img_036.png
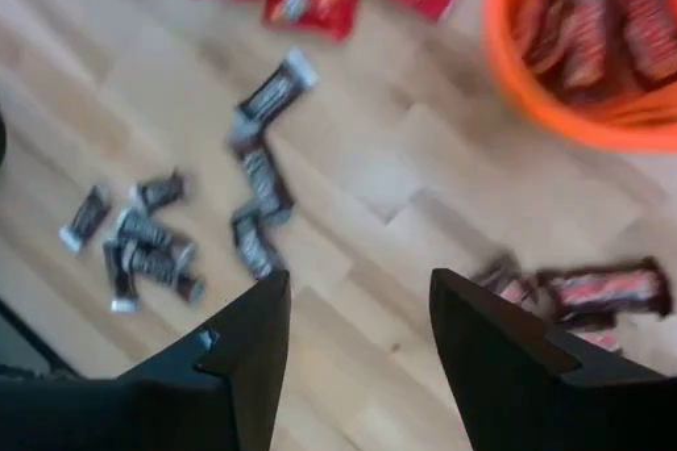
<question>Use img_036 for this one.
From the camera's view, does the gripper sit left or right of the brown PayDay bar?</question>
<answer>right</answer>
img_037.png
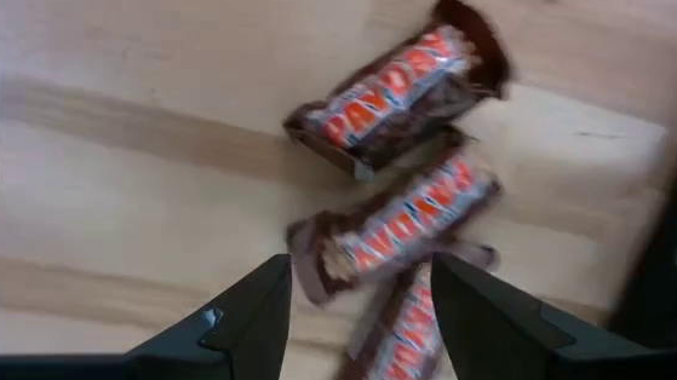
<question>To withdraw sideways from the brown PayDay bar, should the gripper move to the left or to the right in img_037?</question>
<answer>left</answer>
